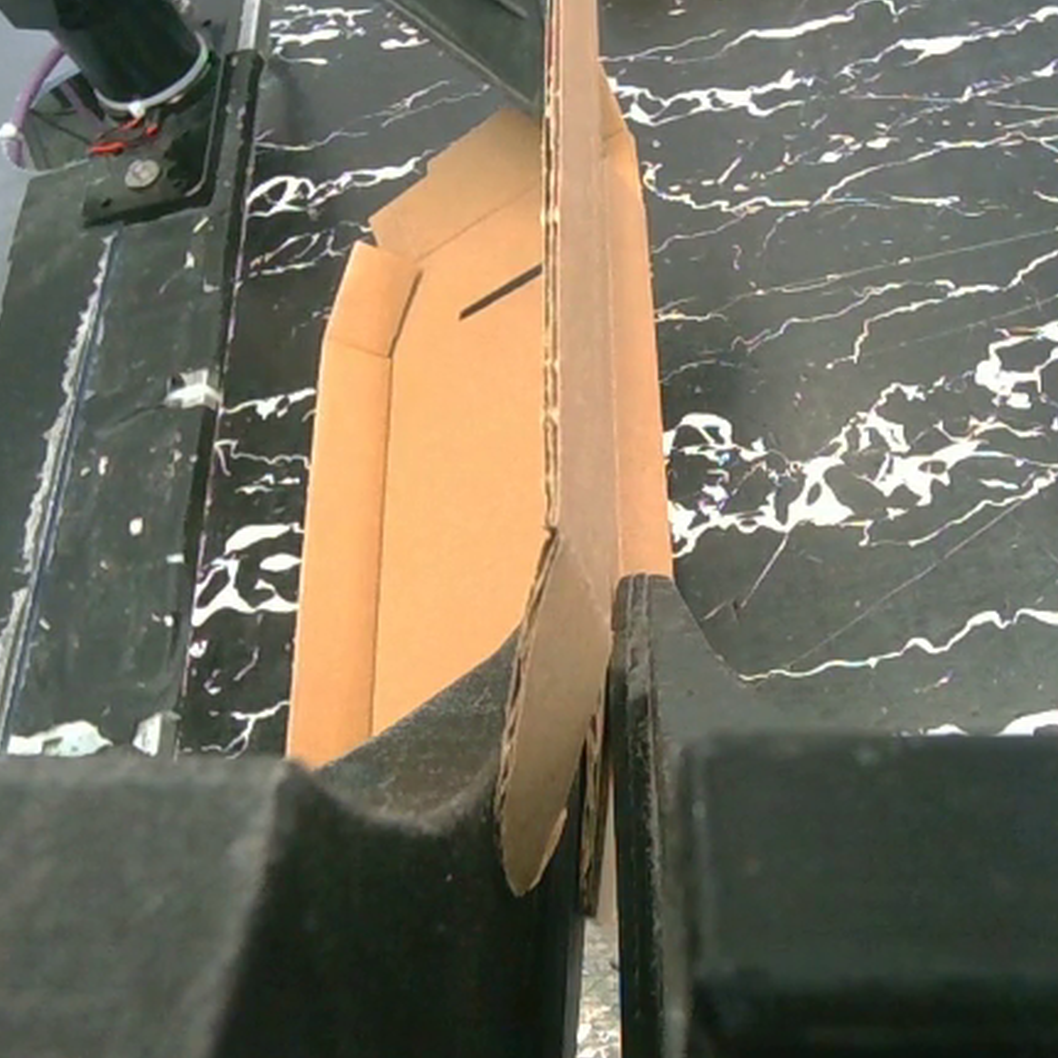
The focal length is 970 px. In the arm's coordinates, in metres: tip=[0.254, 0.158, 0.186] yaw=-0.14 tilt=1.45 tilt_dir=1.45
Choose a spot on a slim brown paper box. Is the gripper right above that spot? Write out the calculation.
Slim brown paper box: pixel (487, 482)
Going straight down, the gripper lands at: (721, 844)
Offset right in the image ≈ -0.072 m
Offset up in the image ≈ 0.116 m
Image right, in the arm's axes = (cos(yaw), sin(yaw)) = (cos(-0.14), sin(-0.14)) = (0.990, -0.140)
Image up, in the arm's axes = (-sin(yaw), cos(yaw)) = (0.140, 0.990)
Move = offset right × image right + offset up × image up = -0.072 × (0.990, -0.140) + 0.116 × (0.140, 0.990) = (-0.055, 0.125) m
Goal = tip + move = (0.254, 0.158) + (-0.055, 0.125) = (0.199, 0.283) m
Length of the move = √((-0.055)² + 0.125²) = 0.137 m
Lined up (within 0.02 m)? 0.137 ≥ 0.02, so no
